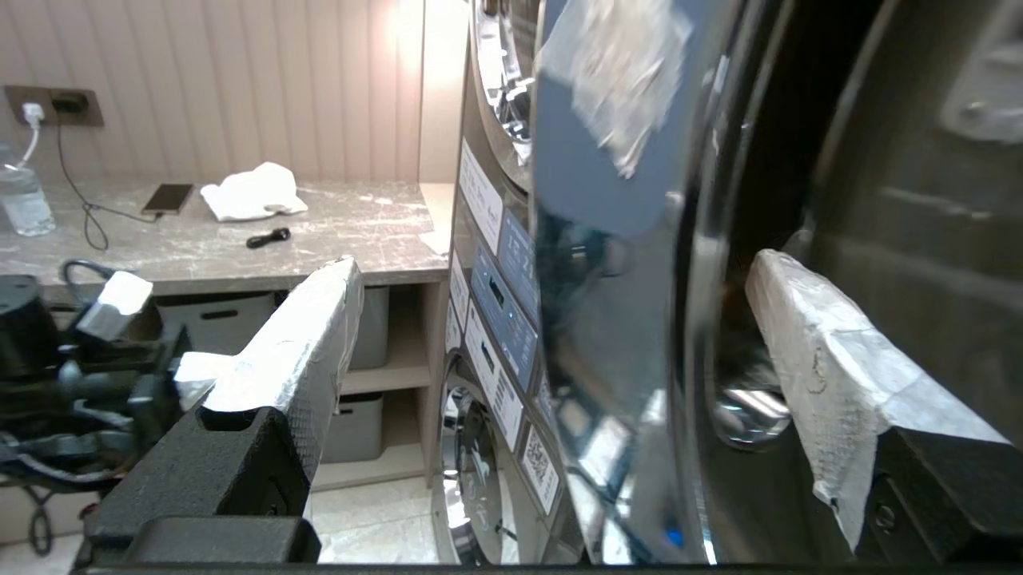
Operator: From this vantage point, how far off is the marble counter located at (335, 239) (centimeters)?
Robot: About 126.0 cm.
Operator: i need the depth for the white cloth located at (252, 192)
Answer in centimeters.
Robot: About 126.5 cm.
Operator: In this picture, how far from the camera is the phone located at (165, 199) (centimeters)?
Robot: About 129.4 cm.
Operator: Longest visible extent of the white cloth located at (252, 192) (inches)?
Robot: About 8.2 in.
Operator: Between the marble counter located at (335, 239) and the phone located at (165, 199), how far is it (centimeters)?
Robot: About 45.3 cm.
